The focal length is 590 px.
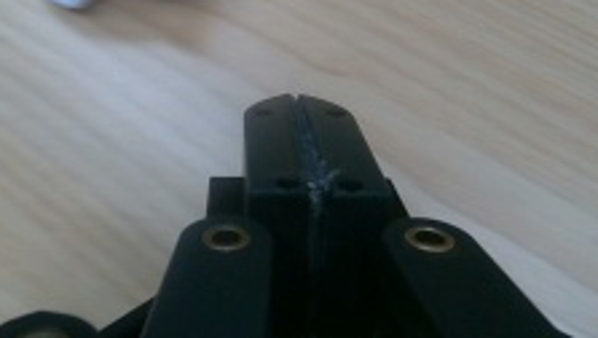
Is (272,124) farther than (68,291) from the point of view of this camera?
No

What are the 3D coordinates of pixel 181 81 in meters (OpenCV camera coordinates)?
(-0.033, -0.024, 0.160)

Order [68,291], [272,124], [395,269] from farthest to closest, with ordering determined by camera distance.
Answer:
1. [68,291]
2. [272,124]
3. [395,269]

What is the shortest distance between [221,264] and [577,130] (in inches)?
5.54

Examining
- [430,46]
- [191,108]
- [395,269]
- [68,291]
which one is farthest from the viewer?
[430,46]

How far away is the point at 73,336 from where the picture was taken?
6.0cm

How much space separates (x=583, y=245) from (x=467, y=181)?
3.3cm

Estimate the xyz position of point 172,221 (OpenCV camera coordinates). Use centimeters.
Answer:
(-3.2, 1.3, 14.4)

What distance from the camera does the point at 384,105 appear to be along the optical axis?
0.168 m

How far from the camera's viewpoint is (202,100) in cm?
15.9

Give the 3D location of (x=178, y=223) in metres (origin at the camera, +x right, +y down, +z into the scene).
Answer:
(-0.030, 0.014, 0.144)

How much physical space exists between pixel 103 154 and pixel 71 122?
0.013 meters

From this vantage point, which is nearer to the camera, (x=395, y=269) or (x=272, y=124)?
(x=395, y=269)

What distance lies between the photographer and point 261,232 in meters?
0.075

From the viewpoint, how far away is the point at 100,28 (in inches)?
6.39

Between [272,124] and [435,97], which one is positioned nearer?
[272,124]

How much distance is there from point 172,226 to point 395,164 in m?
0.061

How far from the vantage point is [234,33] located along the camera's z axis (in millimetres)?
169

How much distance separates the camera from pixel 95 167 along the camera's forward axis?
0.146m

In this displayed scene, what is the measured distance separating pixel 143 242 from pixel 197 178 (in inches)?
0.84

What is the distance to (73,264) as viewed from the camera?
13.6 cm

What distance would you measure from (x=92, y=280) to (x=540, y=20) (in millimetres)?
155

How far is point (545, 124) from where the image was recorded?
17.4 centimetres
